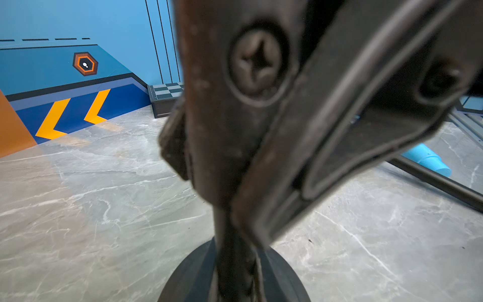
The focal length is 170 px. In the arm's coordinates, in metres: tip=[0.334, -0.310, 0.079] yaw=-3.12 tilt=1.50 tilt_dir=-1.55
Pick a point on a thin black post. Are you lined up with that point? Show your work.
Thin black post: pixel (229, 235)
Going straight down, the gripper lands at: (235, 299)
Gap right in the image ≈ -0.003 m
Gap up in the image ≈ -0.019 m (measured parallel to the ground, though from here the point appears above the landing spot)
Image right, in the arm's axes = (cos(yaw), sin(yaw)) = (cos(-3.12), sin(-3.12)) = (-1.000, -0.022)
Image up, in the arm's axes = (-sin(yaw), cos(yaw)) = (0.022, -1.000)
Move = gap right * image right + gap up * image up = -0.003 * (-1.000, -0.022) + (-0.019) * (0.022, -1.000) = (0.003, 0.019) m
New position = tip + move = (0.334, -0.310) + (0.003, 0.019) = (0.337, -0.291) m
Distance to move = sqrt(0.003^2 + 0.019^2) = 0.019 m
Lined up (within 0.02 m)? 0.019 < 0.02, so yes
